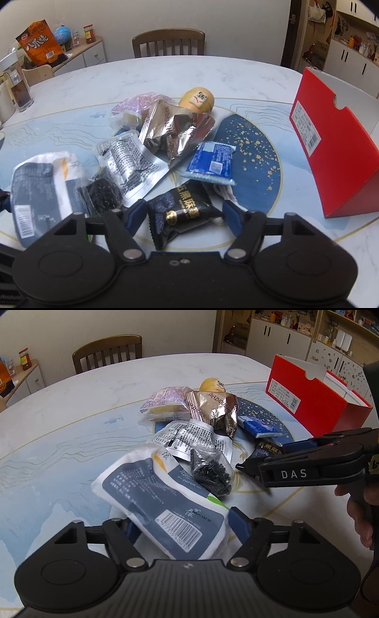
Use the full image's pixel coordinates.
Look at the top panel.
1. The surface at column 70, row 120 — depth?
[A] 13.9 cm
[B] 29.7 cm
[B]
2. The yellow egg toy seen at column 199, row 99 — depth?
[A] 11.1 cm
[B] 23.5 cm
[B]
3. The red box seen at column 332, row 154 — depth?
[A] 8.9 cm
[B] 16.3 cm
[B]
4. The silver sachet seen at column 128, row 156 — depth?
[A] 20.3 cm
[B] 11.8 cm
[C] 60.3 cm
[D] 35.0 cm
[A]
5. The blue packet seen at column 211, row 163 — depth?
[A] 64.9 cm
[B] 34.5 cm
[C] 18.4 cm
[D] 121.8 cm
[C]
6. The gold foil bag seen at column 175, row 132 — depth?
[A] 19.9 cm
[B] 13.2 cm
[A]
